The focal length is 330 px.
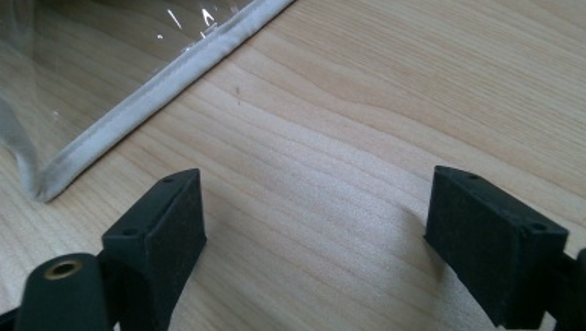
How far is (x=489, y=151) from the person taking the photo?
0.421ft

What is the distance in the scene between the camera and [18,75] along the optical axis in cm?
14.4

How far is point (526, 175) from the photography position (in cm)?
12.3

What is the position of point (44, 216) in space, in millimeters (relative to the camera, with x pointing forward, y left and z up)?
(114, 87, -18)

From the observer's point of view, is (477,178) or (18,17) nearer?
(477,178)

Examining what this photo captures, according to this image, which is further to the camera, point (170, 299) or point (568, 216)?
point (568, 216)

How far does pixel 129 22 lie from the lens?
16.2 cm

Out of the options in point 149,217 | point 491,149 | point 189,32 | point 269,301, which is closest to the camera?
point 149,217

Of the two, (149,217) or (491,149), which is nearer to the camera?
(149,217)

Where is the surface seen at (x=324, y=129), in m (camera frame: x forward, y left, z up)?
(0.133, -0.012, 0.014)

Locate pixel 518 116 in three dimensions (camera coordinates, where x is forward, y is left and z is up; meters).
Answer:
(0.136, -0.093, 0.020)

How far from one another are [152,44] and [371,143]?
0.365 ft

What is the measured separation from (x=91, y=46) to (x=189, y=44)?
0.150ft

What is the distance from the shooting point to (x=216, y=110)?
137mm

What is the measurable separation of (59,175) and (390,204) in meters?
0.12

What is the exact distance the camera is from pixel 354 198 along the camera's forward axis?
118 mm

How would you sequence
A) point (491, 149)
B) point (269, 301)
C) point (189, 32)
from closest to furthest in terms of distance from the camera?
point (269, 301), point (491, 149), point (189, 32)

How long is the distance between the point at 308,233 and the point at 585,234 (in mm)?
94

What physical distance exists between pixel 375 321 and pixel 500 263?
4.6 cm

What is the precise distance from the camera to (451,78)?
0.479ft

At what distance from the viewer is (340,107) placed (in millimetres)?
138

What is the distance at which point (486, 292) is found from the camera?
70mm

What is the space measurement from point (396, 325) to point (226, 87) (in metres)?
0.11
